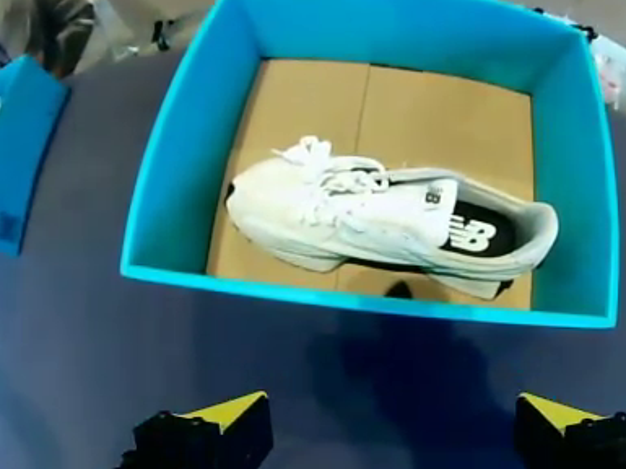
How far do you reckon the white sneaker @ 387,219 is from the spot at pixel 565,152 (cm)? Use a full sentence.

The real-world distance between the white sneaker @ 387,219 and the spot at pixel 565,152 is approximately 20.9 centimetres.

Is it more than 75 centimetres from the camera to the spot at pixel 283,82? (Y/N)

N.

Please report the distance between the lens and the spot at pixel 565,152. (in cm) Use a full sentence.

The spot at pixel 565,152 has a depth from the camera of 26.8 centimetres.

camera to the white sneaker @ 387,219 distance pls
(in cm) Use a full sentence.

From the lens, the white sneaker @ 387,219 is about 24.1 centimetres away.

